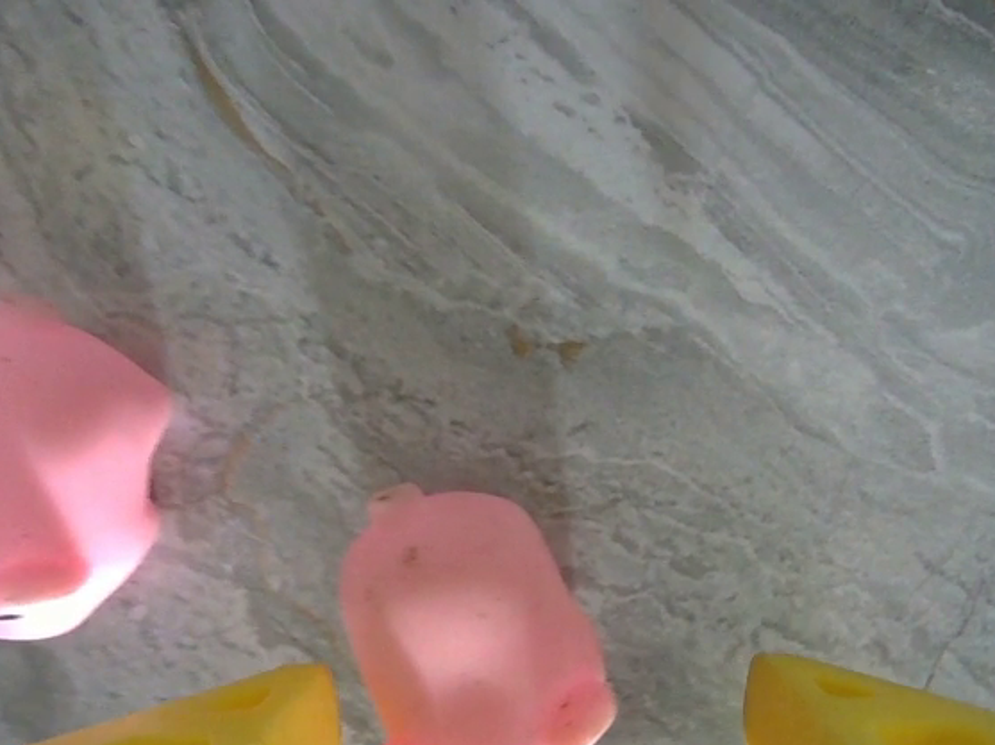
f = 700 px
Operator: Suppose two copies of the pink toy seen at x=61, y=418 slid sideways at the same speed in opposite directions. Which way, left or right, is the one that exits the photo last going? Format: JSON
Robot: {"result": "right"}
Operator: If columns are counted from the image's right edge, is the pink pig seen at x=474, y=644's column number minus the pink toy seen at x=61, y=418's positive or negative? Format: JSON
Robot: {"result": "negative"}
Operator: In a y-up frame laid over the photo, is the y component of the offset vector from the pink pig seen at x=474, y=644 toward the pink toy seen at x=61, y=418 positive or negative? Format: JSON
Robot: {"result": "positive"}
